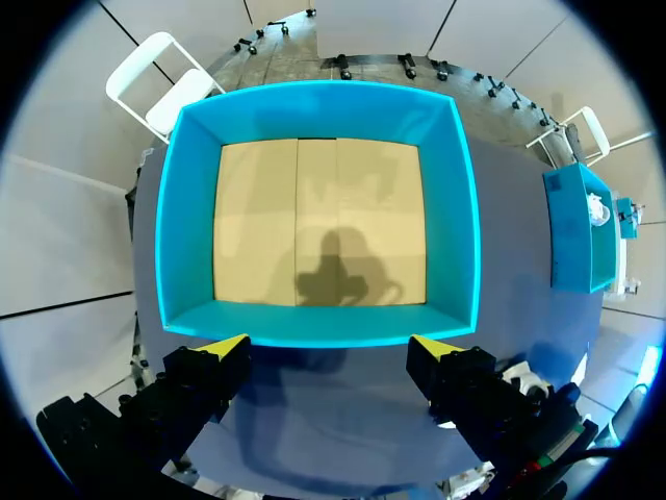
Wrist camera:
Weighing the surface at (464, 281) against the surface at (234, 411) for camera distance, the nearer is the surface at (464, 281).
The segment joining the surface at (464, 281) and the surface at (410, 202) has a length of 7 in.
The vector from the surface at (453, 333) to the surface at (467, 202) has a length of 6 in.
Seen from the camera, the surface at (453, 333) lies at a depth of 8 in.
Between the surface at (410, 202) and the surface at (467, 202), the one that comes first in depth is the surface at (467, 202).
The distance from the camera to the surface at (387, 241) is 13 in.
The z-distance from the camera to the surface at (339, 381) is 14 in.
